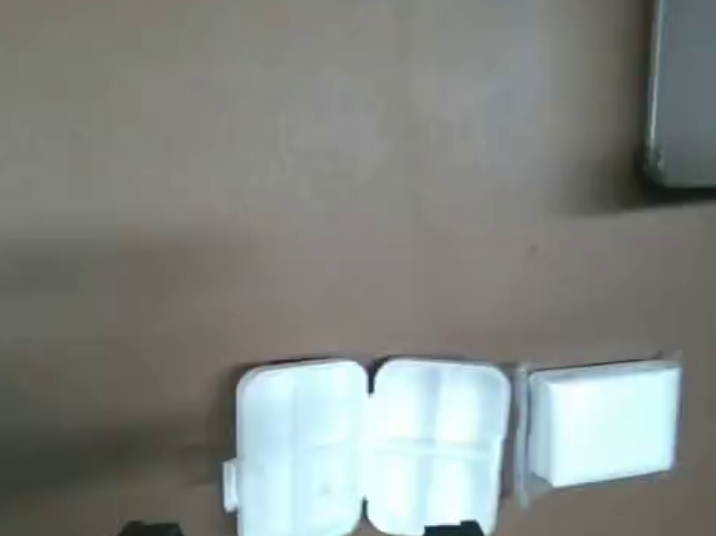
(1) how far away is the medicine box at (372, 453) from the camera in this shot
Use centimetres. Leave out the unit.
Solution: 34.7
(2) Set the gripper width for the triangular bandage at (603, 421): how wide is it, in centimetres? Leave out the unit.
Solution: 9.9
(3) Measure longest side of the medicine box at (372, 453). Use centimetres. Leave out the unit.
Solution: 15.7
(4) What is the distance between the camera and the triangular bandage at (603, 421), in centimetres? Leave out the unit.
Solution: 36.0
